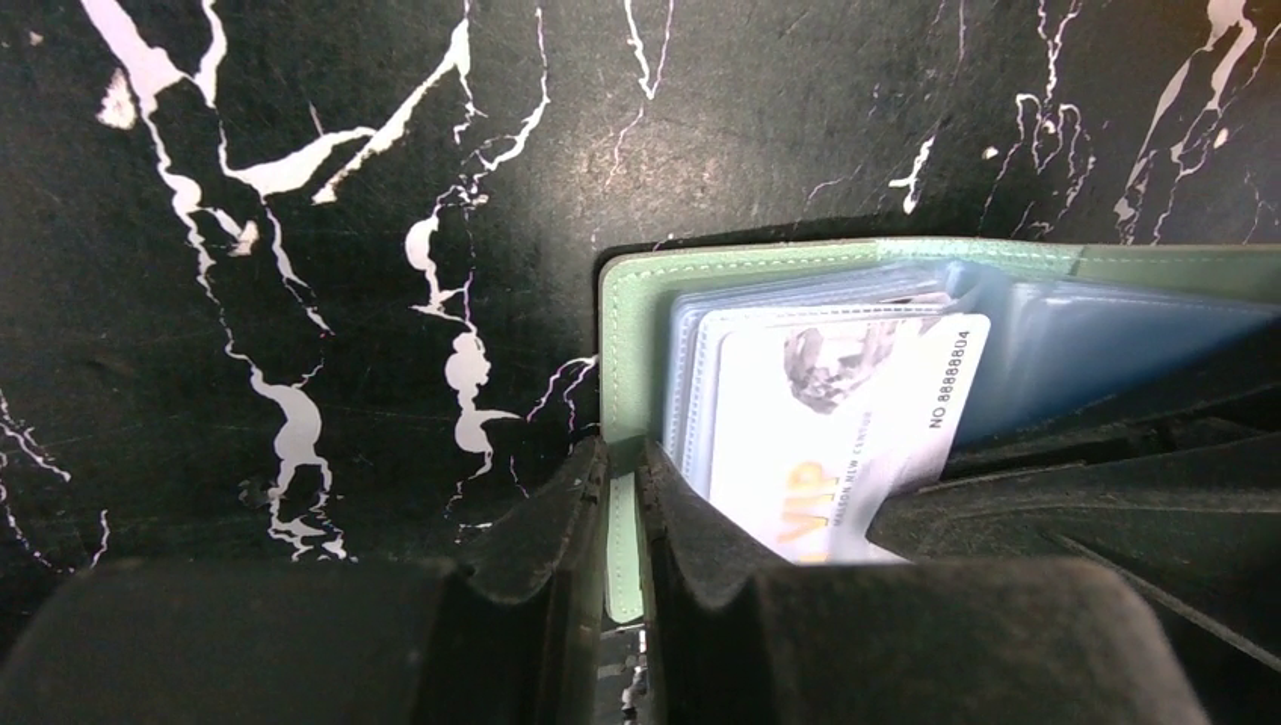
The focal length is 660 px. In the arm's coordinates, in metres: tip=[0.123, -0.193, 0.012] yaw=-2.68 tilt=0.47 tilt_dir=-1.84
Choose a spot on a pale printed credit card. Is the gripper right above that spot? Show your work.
Pale printed credit card: pixel (842, 393)
Going straight down, the gripper lands at: (618, 446)
Error right in the picture ≈ 0.043 m
Error up in the picture ≈ 0.018 m
Picture right, in the arm's axes = (cos(yaw), sin(yaw)) = (cos(-2.68), sin(-2.68)) = (-0.895, -0.445)
Picture up, in the arm's axes = (-sin(yaw), cos(yaw)) = (0.445, -0.895)
Move = error right × picture right + error up × picture up = 0.043 × (-0.895, -0.445) + 0.018 × (0.445, -0.895) = (-0.030, -0.035) m
Target = tip + move = (0.123, -0.193) + (-0.030, -0.035) = (0.093, -0.228) m
Length of the move = √((-0.030)² + (-0.035)²) = 0.046 m
Lined up (within 0.02 m)? 0.046 ≥ 0.02, so no
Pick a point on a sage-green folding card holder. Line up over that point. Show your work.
Sage-green folding card holder: pixel (1234, 272)
Going straight down, the gripper lands at: (618, 446)
Error right in the picture ≈ 0.143 m
Error up in the picture ≈ 0.035 m
Picture right, in the arm's axes = (cos(yaw), sin(yaw)) = (cos(-2.68), sin(-2.68)) = (-0.895, -0.445)
Picture up, in the arm's axes = (-sin(yaw), cos(yaw)) = (0.445, -0.895)
Move = error right × picture right + error up × picture up = 0.143 × (-0.895, -0.445) + 0.035 × (0.445, -0.895) = (-0.112, -0.095) m
Target = tip + move = (0.123, -0.193) + (-0.112, -0.095) = (0.011, -0.288) m
Length of the move = √((-0.112)² + (-0.095)²) = 0.147 m
Lined up already (within 0.02 m)? 0.147 ≥ 0.02, so no
